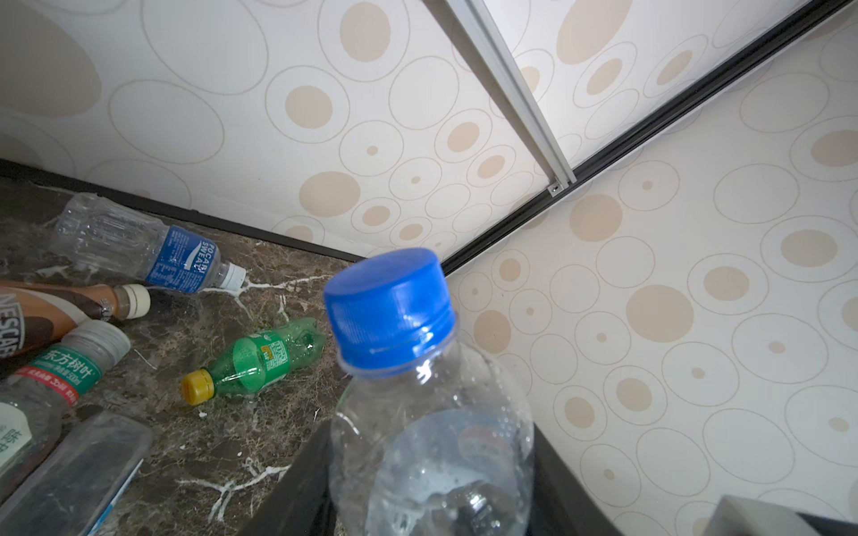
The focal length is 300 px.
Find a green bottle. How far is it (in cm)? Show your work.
Position in the image: (263, 356)
Edge pixels: (240, 339), (264, 386)
Size in the image = sqrt((264 - 240)^2 + (386 - 339)^2) = 53 px
Real size ≈ 5.7 cm
Distance from the camera = focal length * real size / size in the image = 300 * 5.7 / 53 = 32.3 cm
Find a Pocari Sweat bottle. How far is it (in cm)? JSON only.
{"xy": [108, 237], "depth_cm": 29.1}
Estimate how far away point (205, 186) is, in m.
0.43
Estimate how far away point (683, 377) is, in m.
0.55
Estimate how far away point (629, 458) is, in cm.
58.0
